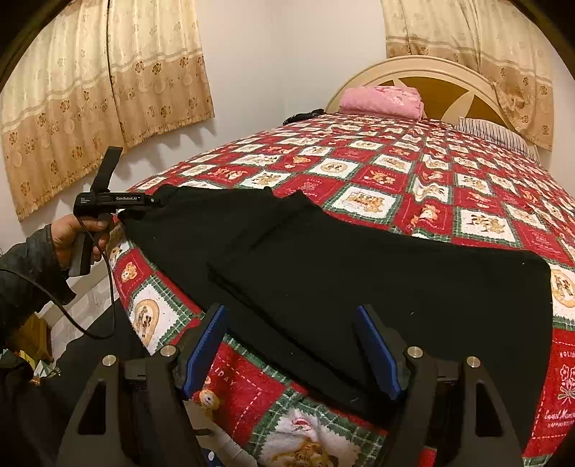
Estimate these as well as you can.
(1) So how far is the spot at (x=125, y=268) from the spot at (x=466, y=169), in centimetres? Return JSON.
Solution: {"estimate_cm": 67.3}
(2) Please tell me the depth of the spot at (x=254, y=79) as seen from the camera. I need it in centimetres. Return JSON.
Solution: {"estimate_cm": 153.7}
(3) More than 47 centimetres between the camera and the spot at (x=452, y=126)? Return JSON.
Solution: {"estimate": true}
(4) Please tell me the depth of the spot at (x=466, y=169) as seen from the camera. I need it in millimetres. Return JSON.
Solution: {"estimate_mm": 366}
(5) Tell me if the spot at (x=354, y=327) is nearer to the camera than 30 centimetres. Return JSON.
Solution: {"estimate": true}
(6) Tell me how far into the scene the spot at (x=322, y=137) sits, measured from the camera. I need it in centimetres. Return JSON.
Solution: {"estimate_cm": 61.3}
